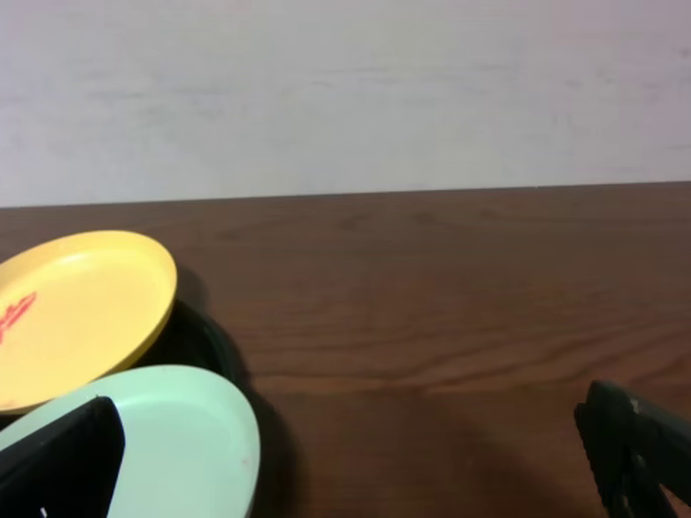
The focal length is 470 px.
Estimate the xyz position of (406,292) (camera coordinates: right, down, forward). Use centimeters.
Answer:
(5.7, 3.1, 43.7)

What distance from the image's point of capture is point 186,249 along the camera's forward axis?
516mm

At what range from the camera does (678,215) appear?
55.9 cm

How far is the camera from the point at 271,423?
0.31 metres

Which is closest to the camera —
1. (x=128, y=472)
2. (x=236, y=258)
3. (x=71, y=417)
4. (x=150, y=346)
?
(x=71, y=417)

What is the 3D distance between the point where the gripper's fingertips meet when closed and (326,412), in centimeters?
23.6

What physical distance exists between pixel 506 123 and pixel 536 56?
0.258 ft

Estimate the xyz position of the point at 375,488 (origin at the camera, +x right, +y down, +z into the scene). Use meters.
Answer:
(0.017, 0.133, 0.271)

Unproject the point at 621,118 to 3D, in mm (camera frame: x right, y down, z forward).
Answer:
(337, -172, 572)

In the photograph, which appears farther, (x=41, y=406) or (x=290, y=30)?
(x=290, y=30)

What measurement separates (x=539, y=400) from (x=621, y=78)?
42.4 cm

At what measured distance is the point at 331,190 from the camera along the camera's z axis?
61.2 cm

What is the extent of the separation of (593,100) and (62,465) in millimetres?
633

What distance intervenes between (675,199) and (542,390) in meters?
0.42

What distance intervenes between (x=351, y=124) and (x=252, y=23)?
0.16m

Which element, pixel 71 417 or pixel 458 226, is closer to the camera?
pixel 71 417

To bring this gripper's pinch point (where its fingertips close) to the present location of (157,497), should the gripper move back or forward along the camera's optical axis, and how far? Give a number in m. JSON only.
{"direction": "forward", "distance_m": 0.161}

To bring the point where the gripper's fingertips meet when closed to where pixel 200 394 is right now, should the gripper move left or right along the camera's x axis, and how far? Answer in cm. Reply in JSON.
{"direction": "left", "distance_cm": 9.1}

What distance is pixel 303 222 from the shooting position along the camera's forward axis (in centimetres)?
56.7

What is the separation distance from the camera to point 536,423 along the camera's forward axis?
308 mm

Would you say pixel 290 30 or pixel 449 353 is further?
pixel 290 30

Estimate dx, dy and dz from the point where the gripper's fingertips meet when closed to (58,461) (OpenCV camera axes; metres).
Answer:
(-0.047, 0.000, -0.017)

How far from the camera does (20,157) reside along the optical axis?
57.3 cm

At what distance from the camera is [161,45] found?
0.51 meters

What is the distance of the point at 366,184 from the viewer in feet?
2.00

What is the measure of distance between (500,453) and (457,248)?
0.26m

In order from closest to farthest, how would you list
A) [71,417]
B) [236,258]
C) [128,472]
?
[71,417] → [128,472] → [236,258]
